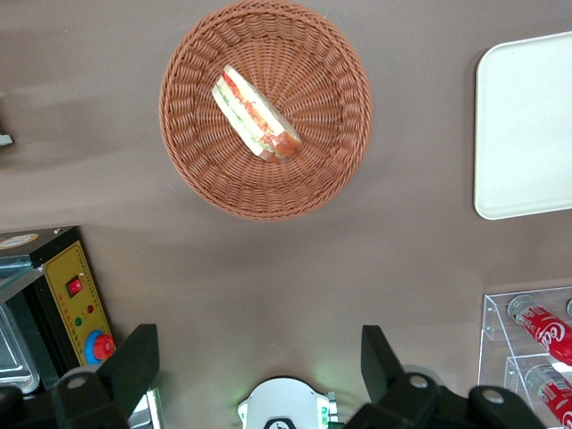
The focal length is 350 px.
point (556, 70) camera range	50.2 cm
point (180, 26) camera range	48.7 cm
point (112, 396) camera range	11.2 cm
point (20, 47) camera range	49.8 cm
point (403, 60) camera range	50.0 cm
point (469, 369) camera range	68.9 cm
